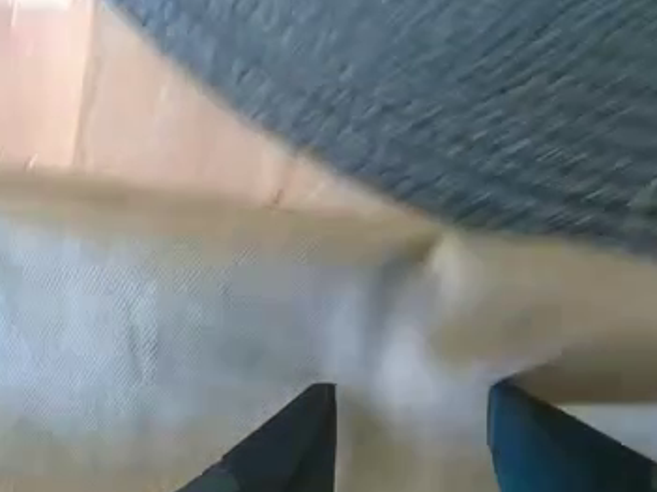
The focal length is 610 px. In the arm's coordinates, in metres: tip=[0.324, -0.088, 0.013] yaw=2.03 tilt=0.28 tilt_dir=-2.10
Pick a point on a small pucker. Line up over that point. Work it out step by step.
Small pucker: pixel (437, 313)
Going straight down, the gripper lands at: (417, 395)
Gap right in the image ≈ 0.004 m
Gap up in the image ≈ 0.017 m
Image right, in the arm's axes = (cos(yaw), sin(yaw)) = (cos(2.03), sin(2.03)) = (-0.443, 0.896)
Image up, in the arm's axes = (-sin(yaw), cos(yaw)) = (-0.896, -0.443)
Move = gap right * image right + gap up * image up = 0.004 * (-0.443, 0.896) + 0.017 * (-0.896, -0.443) = (-0.017, -0.004) m
Target = tip + move = (0.324, -0.088) + (-0.017, -0.004) = (0.307, -0.092) m
Length of the move = sqrt((-0.017)^2 + (-0.004)^2) = 0.017 m
Lined up to begin with (within 0.02 m)? 0.017 < 0.02, so yes
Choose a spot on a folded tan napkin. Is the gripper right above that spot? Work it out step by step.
Folded tan napkin: pixel (92, 322)
Going straight down, the gripper lands at: (417, 395)
Gap right in the image ≈ -0.072 m
Gap up in the image ≈ 0.013 m
Image right, in the arm's axes = (cos(yaw), sin(yaw)) = (cos(2.03), sin(2.03)) = (-0.443, 0.896)
Image up, in the arm's axes = (-sin(yaw), cos(yaw)) = (-0.896, -0.443)
Move = gap right * image right + gap up * image up = -0.072 * (-0.443, 0.896) + 0.013 * (-0.896, -0.443) = (0.020, -0.070) m
Target = tip + move = (0.324, -0.088) + (0.020, -0.070) = (0.344, -0.158) m
Length of the move = sqrt(0.020^2 + (-0.070)^2) = 0.073 m
Lined up (within 0.02 m)? 0.073 >= 0.02, so no
